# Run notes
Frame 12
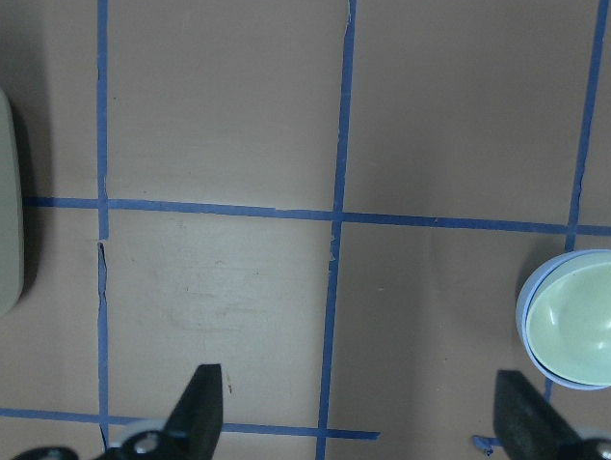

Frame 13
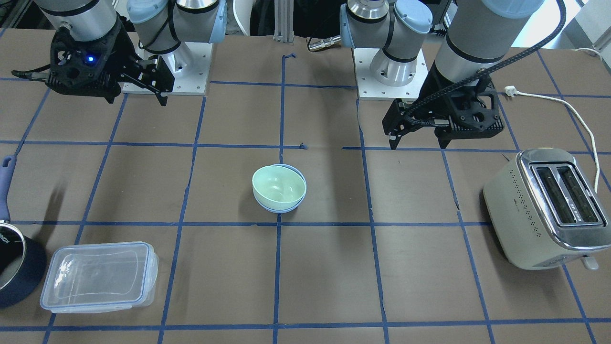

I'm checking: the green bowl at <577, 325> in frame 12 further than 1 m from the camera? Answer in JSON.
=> {"value": false}
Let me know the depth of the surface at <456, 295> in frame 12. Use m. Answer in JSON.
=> {"value_m": 0.472}
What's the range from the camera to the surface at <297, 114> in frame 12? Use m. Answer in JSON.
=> {"value_m": 0.450}
